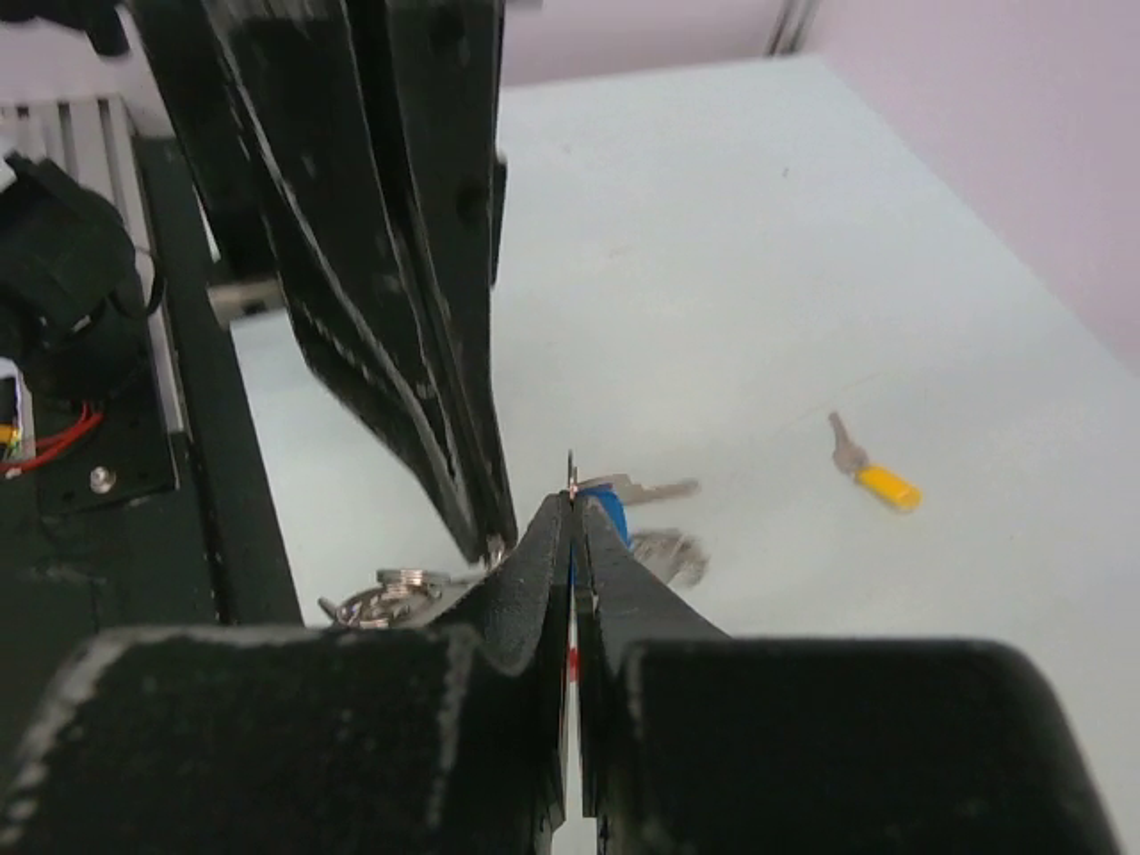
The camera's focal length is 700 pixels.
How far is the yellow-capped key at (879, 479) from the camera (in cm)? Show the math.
Actual size ≈ 7.1 cm
Endpoints: (836, 439), (912, 510)
Size in the image = √((912 − 836)² + (510 − 439)²) = 104 px
Distance from the camera = focal length × actual size ÷ size in the image = 700 × 7.1 ÷ 104 = 47.8 cm
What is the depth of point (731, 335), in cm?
55.4
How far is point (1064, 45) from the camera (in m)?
0.575
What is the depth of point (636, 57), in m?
0.758
